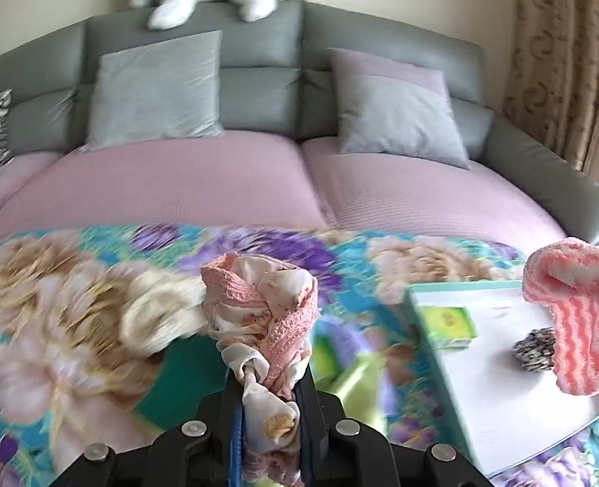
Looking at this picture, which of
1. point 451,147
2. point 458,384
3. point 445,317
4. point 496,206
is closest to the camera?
point 458,384

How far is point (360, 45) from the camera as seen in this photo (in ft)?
3.060

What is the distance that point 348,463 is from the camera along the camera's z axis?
0.064 m

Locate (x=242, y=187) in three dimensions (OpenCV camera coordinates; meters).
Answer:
(-0.104, -0.106, 0.574)

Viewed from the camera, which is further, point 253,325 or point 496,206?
point 496,206

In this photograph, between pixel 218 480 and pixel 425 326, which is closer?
pixel 218 480

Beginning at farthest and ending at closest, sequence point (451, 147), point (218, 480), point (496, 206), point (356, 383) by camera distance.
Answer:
point (451, 147), point (496, 206), point (356, 383), point (218, 480)

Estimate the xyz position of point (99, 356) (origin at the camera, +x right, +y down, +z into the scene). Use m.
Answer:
(-0.196, 0.106, 0.252)

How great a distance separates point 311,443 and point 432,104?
99.1 centimetres

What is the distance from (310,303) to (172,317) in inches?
7.51

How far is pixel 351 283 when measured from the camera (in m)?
0.385

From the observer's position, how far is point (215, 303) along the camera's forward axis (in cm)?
12.0

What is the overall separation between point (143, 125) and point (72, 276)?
1.822 ft

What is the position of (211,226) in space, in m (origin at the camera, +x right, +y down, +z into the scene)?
(-0.132, -0.027, 0.466)

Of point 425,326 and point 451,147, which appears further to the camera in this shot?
point 451,147

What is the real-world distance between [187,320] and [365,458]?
0.768 feet

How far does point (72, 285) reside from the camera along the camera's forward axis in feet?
1.042

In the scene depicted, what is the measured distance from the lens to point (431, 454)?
6.1 cm

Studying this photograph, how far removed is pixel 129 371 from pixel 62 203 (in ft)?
1.441

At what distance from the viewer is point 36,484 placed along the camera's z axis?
0.131 meters

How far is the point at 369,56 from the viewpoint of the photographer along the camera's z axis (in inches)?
33.81

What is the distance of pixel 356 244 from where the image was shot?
1.498ft

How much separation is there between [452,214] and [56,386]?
0.695 metres
